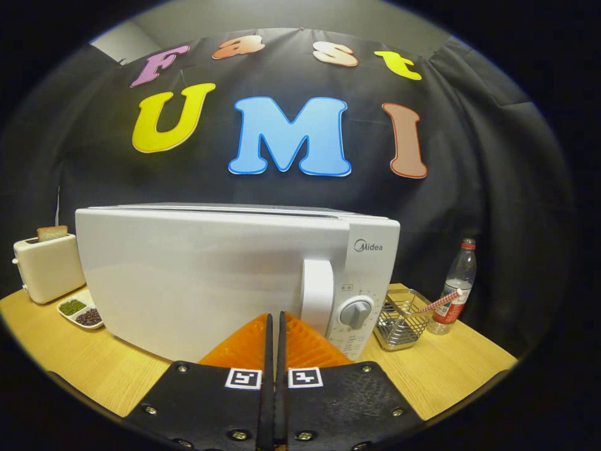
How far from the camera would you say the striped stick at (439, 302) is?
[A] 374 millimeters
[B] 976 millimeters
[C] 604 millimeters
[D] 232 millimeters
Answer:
D
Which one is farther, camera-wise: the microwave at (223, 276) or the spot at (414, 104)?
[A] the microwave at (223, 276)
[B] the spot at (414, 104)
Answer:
B
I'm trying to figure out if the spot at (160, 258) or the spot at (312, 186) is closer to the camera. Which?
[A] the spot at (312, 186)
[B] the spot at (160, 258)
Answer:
B
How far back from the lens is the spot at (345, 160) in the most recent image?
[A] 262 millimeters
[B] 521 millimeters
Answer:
B
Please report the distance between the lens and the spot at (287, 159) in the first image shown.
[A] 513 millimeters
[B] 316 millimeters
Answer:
A
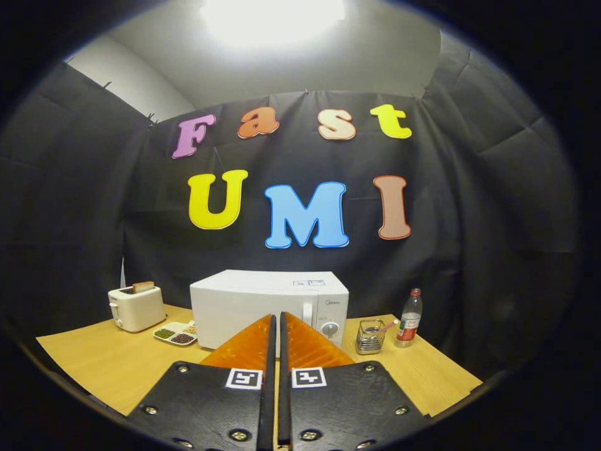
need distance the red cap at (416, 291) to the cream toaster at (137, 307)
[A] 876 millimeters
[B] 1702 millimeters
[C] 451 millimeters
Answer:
A
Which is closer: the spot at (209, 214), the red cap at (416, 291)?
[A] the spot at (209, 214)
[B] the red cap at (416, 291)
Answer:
B
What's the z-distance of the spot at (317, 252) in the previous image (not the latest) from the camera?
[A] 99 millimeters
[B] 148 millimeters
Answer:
B
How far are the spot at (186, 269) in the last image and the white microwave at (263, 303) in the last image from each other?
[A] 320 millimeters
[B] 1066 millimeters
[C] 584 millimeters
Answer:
C
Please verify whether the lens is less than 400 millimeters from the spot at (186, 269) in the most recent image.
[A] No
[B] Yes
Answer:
A
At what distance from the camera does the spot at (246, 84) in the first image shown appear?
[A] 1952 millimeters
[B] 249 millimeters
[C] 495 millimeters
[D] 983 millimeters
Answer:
C
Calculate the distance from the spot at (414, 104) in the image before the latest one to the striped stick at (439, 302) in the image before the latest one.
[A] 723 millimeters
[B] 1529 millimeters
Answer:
A
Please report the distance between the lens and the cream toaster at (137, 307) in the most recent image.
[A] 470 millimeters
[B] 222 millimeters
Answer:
A
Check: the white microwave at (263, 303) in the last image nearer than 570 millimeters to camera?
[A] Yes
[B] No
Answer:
A
